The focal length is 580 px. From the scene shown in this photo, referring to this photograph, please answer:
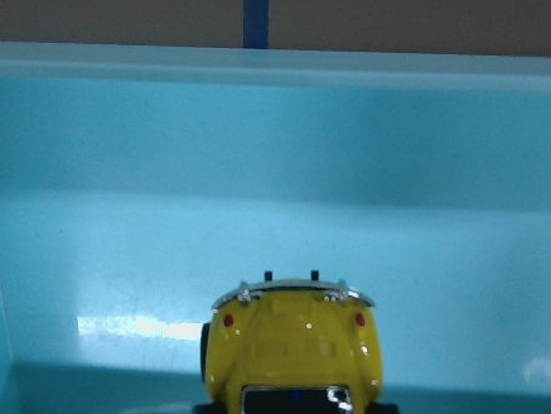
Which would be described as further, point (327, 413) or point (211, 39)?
point (211, 39)

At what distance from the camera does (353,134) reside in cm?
24.5

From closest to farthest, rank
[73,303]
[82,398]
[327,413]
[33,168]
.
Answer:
[327,413]
[33,168]
[73,303]
[82,398]

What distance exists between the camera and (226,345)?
14.6 centimetres

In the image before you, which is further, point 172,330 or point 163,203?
point 172,330

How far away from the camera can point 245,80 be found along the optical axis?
0.14m

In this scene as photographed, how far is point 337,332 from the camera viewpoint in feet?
0.47

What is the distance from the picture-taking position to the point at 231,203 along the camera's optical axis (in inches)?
10.23

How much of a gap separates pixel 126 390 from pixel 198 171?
13.1cm

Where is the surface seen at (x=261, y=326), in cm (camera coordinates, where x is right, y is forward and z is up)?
(-0.3, 14.4, -3.0)

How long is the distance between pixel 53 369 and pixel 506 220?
236 mm

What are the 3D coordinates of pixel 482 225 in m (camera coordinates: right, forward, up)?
(0.090, 0.258, -0.008)

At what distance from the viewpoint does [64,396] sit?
30.8 centimetres

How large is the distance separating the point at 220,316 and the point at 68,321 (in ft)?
0.55

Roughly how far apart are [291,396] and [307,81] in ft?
0.25

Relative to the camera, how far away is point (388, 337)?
282 mm

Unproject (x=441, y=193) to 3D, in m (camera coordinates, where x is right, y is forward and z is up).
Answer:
(0.071, 0.253, 0.006)

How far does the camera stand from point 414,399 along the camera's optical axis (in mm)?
294

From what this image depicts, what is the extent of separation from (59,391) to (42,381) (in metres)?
0.01

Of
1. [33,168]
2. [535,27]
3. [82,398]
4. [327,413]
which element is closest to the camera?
[327,413]

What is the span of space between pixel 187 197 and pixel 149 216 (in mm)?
21

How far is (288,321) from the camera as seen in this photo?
0.473 ft

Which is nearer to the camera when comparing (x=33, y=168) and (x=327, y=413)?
(x=327, y=413)
